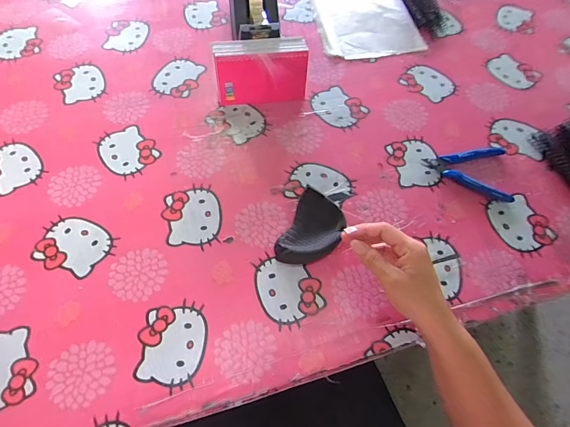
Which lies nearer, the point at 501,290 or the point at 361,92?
the point at 501,290

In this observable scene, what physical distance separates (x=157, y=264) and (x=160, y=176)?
0.123 m

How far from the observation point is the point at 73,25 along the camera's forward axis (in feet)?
1.915

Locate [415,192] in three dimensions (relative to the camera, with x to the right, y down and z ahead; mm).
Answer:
(178, -30, 490)

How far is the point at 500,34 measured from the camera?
65.4cm

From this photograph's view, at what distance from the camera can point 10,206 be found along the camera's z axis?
43.7 centimetres

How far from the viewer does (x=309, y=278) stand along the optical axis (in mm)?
428

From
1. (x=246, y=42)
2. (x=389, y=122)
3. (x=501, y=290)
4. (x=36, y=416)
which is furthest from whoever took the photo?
(x=389, y=122)

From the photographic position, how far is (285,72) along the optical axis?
503mm

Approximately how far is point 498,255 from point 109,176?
0.516m

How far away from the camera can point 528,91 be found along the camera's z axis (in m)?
0.593

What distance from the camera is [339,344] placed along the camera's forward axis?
402 millimetres

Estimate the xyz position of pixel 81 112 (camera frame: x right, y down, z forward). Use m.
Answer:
(-0.307, -0.151, 0.506)

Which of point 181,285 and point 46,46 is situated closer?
point 181,285

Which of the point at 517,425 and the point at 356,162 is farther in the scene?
the point at 356,162

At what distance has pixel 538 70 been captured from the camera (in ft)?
1.996

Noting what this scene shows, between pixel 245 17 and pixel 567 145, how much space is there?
1.723 feet

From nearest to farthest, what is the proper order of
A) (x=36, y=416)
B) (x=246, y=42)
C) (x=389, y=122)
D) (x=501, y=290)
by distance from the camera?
(x=36, y=416), (x=501, y=290), (x=246, y=42), (x=389, y=122)

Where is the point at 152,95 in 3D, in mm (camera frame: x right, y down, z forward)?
(-208, -185, 528)

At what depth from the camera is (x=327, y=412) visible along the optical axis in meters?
0.469

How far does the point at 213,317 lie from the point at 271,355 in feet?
0.253

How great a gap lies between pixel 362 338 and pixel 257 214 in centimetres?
19.4

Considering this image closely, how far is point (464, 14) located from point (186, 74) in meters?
0.557
